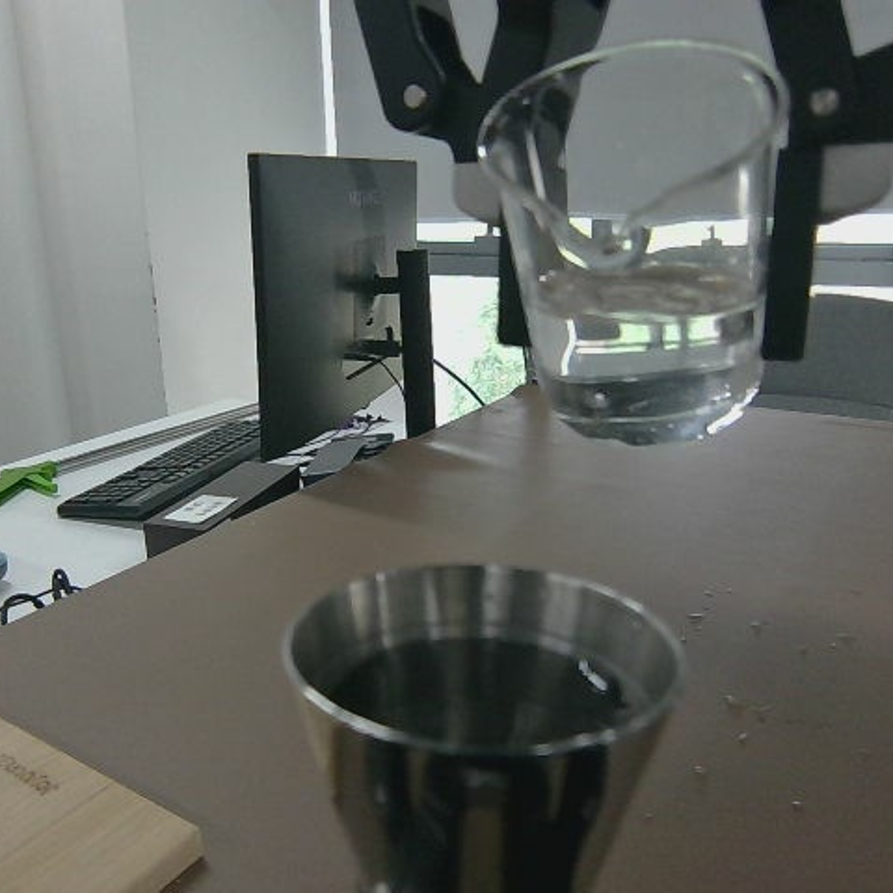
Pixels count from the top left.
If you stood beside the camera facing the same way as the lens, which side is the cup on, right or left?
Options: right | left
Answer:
right
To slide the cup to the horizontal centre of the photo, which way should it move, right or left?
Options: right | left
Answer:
left
